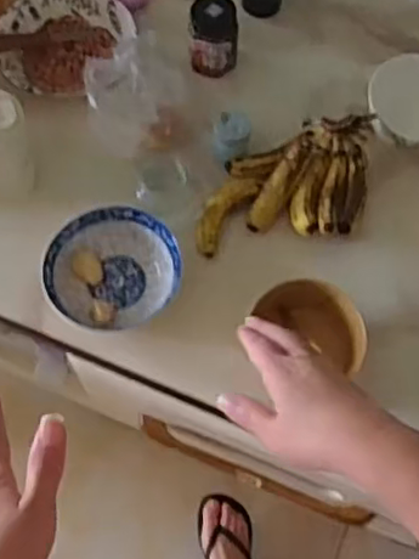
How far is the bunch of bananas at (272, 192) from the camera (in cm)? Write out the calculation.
Edges: (200, 213), (366, 185)
Actual size: about 22.0 cm
Size in the image = sqrt((366 - 200)^2 + (213 - 185)^2) = 168 px
Focal length: about 750 px
Distance from the camera = focal length * actual size / size in the image = 750 * 22.0 / 168 = 98.2 cm
